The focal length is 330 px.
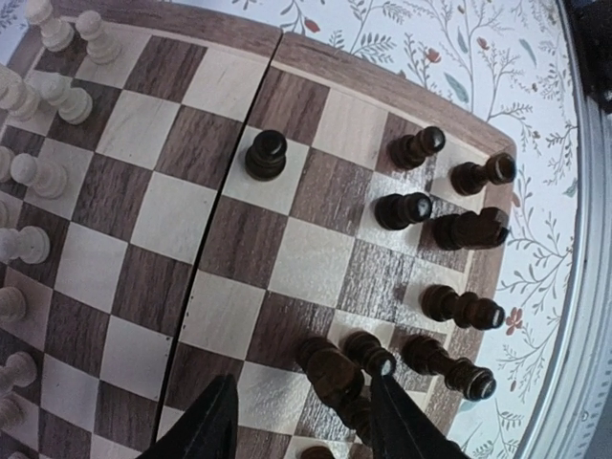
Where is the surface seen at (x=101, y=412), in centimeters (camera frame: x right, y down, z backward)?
(-8.8, 8.2, -10.8)

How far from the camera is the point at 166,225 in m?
0.120

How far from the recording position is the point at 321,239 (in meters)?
0.132

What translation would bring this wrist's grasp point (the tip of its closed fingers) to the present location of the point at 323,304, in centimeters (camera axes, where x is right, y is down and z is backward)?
(0.8, -1.9, -3.6)

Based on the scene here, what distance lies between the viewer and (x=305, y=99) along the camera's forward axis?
0.134m

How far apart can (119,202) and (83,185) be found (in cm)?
1.9

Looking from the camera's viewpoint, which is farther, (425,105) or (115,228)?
(425,105)

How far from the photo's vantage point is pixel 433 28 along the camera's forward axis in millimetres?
183

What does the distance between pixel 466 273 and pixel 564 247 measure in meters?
0.127

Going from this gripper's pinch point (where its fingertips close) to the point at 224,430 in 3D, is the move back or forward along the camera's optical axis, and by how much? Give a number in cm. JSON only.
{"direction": "back", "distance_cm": 2.2}

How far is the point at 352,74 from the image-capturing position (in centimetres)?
14.0

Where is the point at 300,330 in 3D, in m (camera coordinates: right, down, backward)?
(-0.001, 0.043, -0.127)

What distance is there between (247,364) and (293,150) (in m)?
0.089

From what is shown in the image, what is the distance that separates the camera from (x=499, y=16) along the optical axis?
20.0cm

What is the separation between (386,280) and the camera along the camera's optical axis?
13.6 centimetres

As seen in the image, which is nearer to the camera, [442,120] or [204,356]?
[204,356]

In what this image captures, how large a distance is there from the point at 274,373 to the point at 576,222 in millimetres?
247

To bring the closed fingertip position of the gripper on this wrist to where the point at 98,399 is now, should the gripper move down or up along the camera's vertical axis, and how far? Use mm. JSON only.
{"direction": "down", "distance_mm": 24}

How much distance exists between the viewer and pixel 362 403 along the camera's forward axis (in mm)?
123

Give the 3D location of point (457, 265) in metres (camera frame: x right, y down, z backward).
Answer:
(0.074, 0.020, -0.144)

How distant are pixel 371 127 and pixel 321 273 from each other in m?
0.068

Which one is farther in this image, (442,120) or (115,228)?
(442,120)

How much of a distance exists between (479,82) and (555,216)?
0.112 m

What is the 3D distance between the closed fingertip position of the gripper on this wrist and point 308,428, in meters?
0.049

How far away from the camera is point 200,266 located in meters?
0.122
